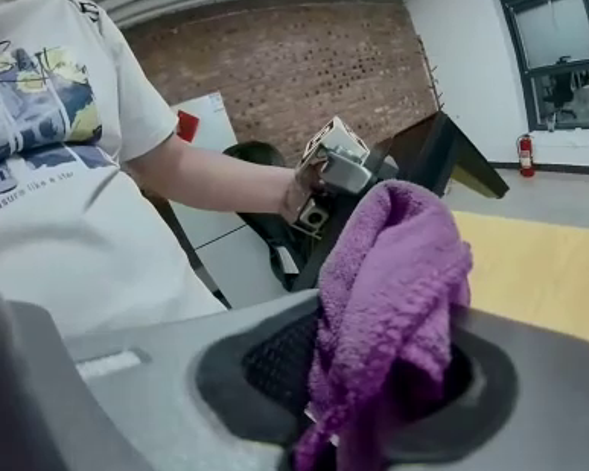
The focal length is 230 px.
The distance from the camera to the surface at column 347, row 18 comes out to 5 feet.
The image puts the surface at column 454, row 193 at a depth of 6 feet.
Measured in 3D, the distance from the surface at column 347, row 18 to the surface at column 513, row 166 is 8 feet.
